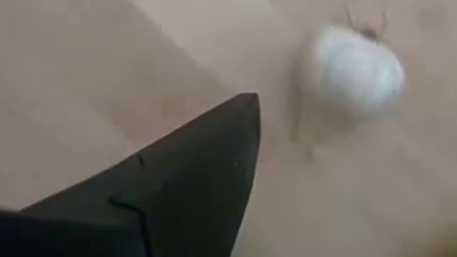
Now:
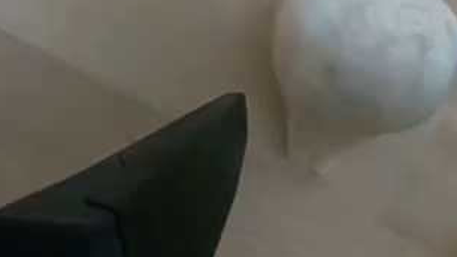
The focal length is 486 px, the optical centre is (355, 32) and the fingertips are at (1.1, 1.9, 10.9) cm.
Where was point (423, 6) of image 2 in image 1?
[381, 52]
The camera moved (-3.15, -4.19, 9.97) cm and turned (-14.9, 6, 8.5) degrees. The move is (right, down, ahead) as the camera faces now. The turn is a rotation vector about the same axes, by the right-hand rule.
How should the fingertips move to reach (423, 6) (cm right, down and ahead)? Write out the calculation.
Match in image 1: (381, 52)
Lens distortion: small
Without the rotation = (381, 52) rotated by (14.9, -6, -8.5) degrees = (323, -76)
Parallax in x = 323 - 423 = -100 px
Pixels from centre = 323 - 355 = -32 px
Depth = (focal length * move right - pixels from centre * move ahead) / parallax = (486 * (-3.15) - (-32) * 9.97) / (-100) = (-1530.9 - (-319.04)) / (-100) = -1211.86 / (-100) = 12.1 cm
Right of the camera = (x - centre x) * depth / focal length = (423 - 355) * 12.1 / 486 = 1.7 cm
Down from the camera = (y - centre y) * depth / focal length = (6 - 32) * 12.1 / 486 = -0.6 cm
Offset = (right, down, depth) - fingertips = (1.7, -0.6, 12.1) - (1.1, 1.9, 10.9) = (0.6, -2.5, 1.2) cm
Between the fingers? no
